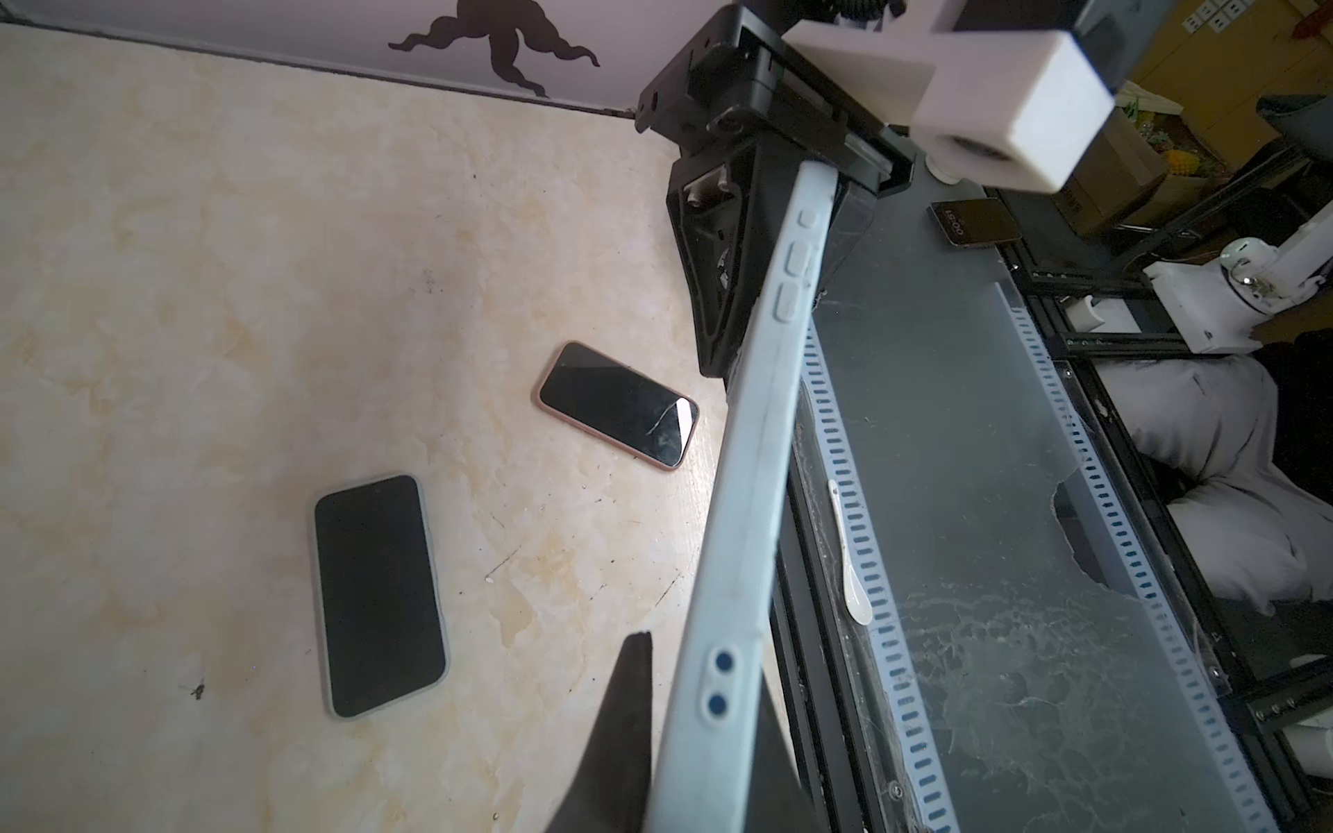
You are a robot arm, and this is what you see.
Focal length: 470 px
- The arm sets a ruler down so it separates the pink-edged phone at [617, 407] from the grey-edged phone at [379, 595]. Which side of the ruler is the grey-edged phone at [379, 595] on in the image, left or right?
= left
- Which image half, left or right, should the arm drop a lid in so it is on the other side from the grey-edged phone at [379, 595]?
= right
